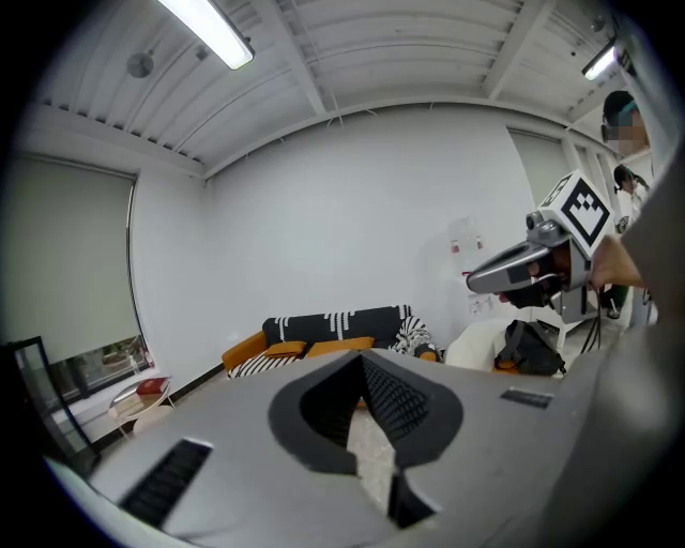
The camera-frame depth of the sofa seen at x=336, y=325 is 1.41 metres.
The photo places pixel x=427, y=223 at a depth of 1.29 metres.
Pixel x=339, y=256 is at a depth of 1.45 metres.
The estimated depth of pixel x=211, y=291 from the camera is 1.68 metres.
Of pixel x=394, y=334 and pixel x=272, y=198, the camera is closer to pixel x=394, y=334.
